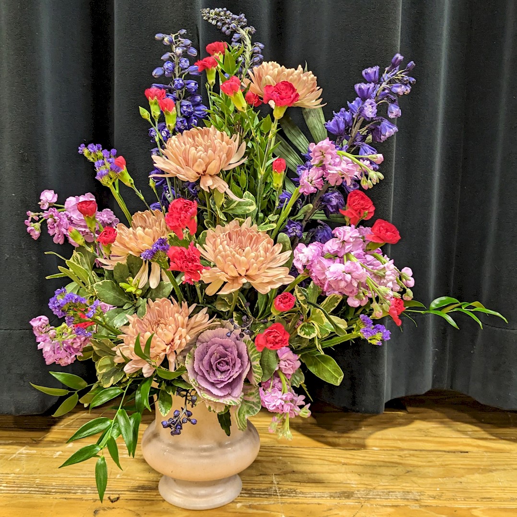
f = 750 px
For the peach chrysanthemum at pixel x=243, y=259, the width is 4.8 inches.
The beige ceramic vase has a width of 5.9 inches.
Weighing the beige ceramic vase against the peach chrysanthemum at pixel x=243, y=259 for camera distance, the nearer is the peach chrysanthemum.
The physical width of the red carnation at pixel x=186, y=262 comes out to 2.0 inches.
The distance of the red carnation at pixel x=186, y=262 from the vase pedestal base at pixel x=199, y=492 is about 15.4 inches.
Taking its longest dimension, the vase pedestal base measures about 4.6 inches.
